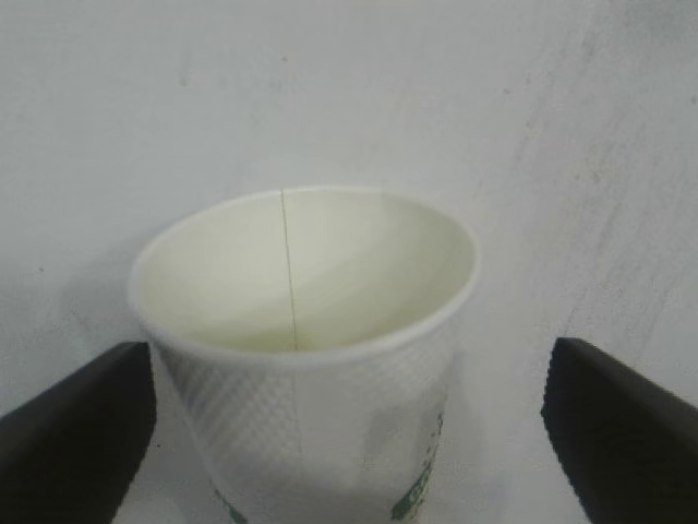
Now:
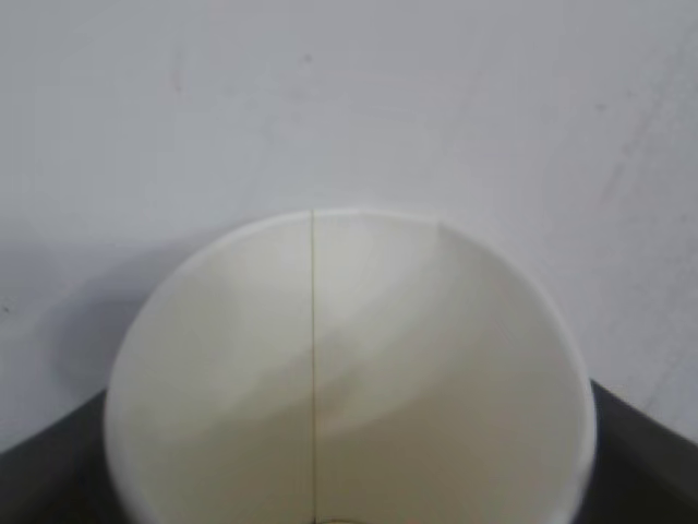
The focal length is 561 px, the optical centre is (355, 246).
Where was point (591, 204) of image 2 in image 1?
[514, 159]
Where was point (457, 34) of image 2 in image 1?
[400, 22]
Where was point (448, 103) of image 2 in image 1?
[396, 78]
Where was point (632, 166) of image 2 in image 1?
[544, 126]
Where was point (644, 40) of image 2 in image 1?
[545, 24]
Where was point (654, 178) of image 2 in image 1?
[562, 135]
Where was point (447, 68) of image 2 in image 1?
[393, 50]
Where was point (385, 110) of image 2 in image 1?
[345, 86]
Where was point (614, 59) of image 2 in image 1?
[523, 39]
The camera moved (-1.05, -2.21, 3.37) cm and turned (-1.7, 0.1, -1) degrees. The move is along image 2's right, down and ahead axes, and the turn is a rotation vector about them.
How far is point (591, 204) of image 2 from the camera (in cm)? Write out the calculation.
In image 1: (514, 159)
Lens distortion: small
Without the rotation = (514, 159) rotated by (1.7, -0.1, 1) degrees = (515, 145)
Parallax in x = 515 - 591 = -76 px
Pixels from centre = 515 - 355 = 160 px
Depth = (focal length × move right - pixels from centre × move ahead) / parallax = (561 × (-1.05) - 160 × 3.37) / (-76) = (-589.05 - 539.2) / (-76) = -1128.25 / (-76) = 14.8 cm
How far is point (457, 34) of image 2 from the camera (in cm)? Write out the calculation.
In image 1: (400, 22)
Lens distortion: small
Without the rotation = (400, 22) rotated by (1.7, -0.1, 1) degrees = (404, 3)
Parallax in x = 404 - 457 = -53 px
Pixels from centre = 404 - 355 = 49 px
Depth = (focal length × move right - pixels from centre × move ahead) / parallax = (561 × (-1.05) - 49 × 3.37) / (-53) = (-589.05 - 165.13) / (-53) = -754.18 / (-53) = 14.2 cm
